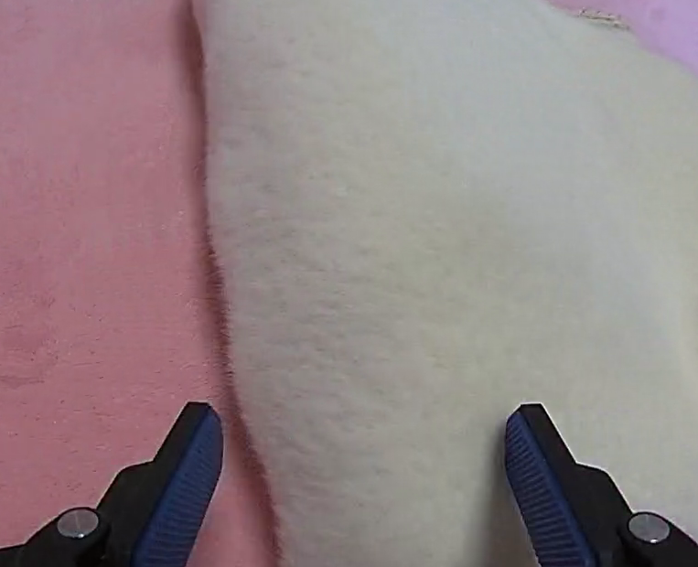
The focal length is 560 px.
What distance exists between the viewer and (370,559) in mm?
117

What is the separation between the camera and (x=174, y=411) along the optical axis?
163 mm

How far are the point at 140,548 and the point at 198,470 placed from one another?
30mm

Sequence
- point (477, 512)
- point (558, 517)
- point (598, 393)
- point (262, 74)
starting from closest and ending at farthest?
point (558, 517), point (477, 512), point (598, 393), point (262, 74)

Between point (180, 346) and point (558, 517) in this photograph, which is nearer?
point (558, 517)

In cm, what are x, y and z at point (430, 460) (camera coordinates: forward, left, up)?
(12.2, -1.8, -4.0)

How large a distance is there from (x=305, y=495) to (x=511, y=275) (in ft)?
0.25

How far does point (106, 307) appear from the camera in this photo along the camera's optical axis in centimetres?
17.2

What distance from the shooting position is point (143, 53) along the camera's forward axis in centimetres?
22.7

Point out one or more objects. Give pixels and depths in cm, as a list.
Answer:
- cream fleece garment (434, 220): 14.2 cm

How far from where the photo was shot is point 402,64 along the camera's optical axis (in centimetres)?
15.9

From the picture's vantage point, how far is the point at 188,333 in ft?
0.58

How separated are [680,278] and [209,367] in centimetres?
17.7

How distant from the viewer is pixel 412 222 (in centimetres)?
14.1

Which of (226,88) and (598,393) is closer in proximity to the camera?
(598,393)

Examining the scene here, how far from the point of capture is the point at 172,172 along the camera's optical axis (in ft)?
0.66

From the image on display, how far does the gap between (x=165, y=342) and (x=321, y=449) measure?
7.1cm

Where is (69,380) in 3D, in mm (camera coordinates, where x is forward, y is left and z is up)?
(158, 87, -30)
